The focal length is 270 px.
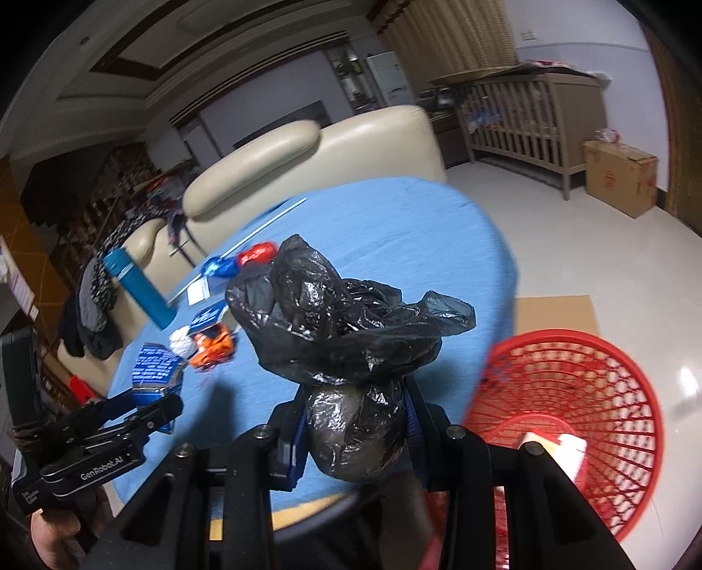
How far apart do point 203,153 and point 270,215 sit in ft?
14.37

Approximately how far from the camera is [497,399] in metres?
0.27

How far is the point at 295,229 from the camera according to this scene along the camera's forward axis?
0.59m

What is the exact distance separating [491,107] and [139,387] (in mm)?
2424

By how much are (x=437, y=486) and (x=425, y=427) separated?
21mm

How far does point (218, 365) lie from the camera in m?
0.33

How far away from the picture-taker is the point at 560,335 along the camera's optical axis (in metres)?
0.22

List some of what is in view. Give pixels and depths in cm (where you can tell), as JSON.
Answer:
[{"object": "crumpled black plastic bag", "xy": [347, 333], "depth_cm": 8.9}, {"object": "pale carton", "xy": [557, 447], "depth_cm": 22.3}, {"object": "red mesh basket", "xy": [584, 395]}]

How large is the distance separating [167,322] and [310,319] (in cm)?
61.5

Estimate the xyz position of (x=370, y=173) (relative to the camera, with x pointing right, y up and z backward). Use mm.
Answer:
(51, 441, -800)

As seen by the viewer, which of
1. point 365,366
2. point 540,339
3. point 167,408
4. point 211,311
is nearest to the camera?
point 365,366

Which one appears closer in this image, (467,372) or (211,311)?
(467,372)

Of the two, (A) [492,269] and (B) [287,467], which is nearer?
(B) [287,467]

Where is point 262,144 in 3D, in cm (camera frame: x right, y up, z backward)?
(-28.9, 51.3, -69.6)

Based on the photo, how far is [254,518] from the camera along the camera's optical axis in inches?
1.68

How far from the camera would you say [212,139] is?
350.0cm

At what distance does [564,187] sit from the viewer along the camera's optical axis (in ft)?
4.06

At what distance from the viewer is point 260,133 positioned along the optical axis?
3682 mm
